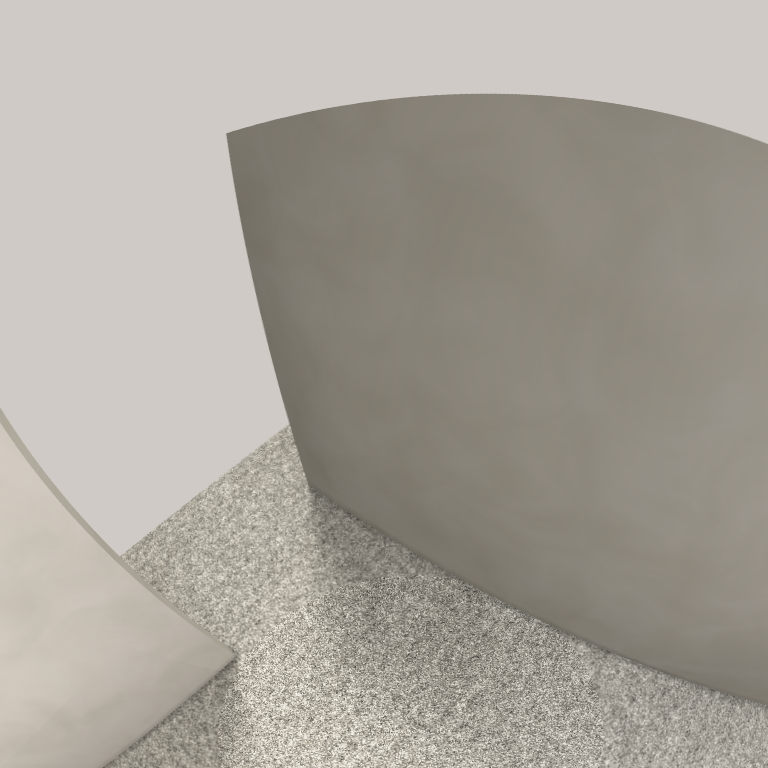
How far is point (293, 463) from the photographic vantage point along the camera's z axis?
277.4 cm

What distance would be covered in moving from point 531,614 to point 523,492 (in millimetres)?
986

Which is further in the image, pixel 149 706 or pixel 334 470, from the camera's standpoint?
pixel 334 470

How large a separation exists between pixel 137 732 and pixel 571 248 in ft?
8.963

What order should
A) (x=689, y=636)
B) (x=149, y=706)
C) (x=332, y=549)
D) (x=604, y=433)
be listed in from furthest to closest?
(x=332, y=549) → (x=149, y=706) → (x=689, y=636) → (x=604, y=433)

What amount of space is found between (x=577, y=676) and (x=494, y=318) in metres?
1.851

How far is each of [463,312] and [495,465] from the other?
582 millimetres

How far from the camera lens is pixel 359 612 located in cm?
185.0

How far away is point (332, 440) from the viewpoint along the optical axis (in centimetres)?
200.8

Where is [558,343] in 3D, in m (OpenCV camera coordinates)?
(0.460, -0.107, 0.944)

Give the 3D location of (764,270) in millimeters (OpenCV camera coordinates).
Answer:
(796, -237, 501)

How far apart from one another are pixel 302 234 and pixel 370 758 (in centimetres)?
230.6

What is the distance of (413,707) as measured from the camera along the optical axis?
55.21 inches

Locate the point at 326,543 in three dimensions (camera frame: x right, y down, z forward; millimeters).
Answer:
(-354, 982, 2222)

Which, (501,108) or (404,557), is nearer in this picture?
(501,108)

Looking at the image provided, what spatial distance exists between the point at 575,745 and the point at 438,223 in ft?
7.554

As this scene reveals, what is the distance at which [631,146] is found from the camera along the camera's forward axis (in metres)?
0.576

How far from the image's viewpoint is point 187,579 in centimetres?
198.7

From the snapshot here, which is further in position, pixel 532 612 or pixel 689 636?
pixel 532 612

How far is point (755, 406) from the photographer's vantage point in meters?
0.631

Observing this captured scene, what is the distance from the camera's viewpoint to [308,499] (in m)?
2.503

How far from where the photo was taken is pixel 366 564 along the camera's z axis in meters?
2.096

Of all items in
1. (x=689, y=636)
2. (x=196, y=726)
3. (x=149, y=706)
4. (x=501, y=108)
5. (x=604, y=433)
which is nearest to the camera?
(x=501, y=108)
